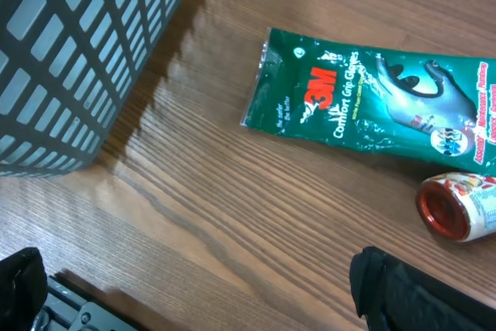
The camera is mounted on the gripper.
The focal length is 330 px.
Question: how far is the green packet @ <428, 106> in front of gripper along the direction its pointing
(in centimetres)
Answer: 25.7 centimetres

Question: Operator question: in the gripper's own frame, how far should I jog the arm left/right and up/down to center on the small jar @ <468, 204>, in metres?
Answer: 0.245 metres right and 0.102 metres down

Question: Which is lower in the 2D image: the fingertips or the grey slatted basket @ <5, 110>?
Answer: the fingertips

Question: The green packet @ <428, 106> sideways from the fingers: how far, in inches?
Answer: 9.4 inches right

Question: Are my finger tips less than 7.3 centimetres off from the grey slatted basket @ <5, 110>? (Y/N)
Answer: N

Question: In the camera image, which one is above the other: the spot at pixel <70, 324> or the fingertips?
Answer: the fingertips

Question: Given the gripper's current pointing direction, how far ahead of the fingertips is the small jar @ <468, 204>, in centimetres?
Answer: 17.5 centimetres

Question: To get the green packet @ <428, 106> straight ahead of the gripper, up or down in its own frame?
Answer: down

